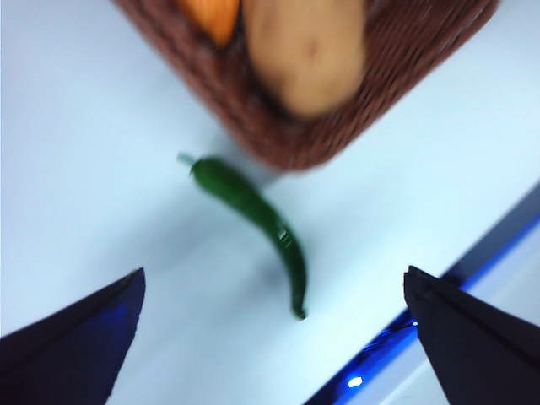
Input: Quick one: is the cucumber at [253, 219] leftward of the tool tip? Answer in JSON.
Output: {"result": true}
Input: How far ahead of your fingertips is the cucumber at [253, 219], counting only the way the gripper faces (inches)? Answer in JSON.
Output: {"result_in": 7.0}
